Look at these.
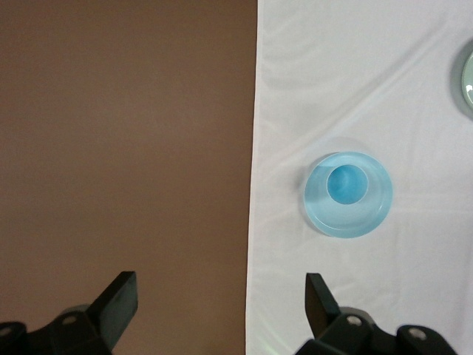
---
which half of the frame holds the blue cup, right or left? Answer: Right.
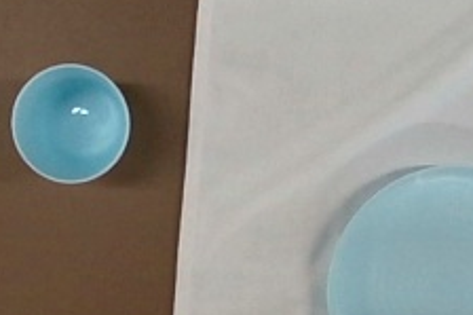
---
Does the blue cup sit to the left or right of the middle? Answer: Left.
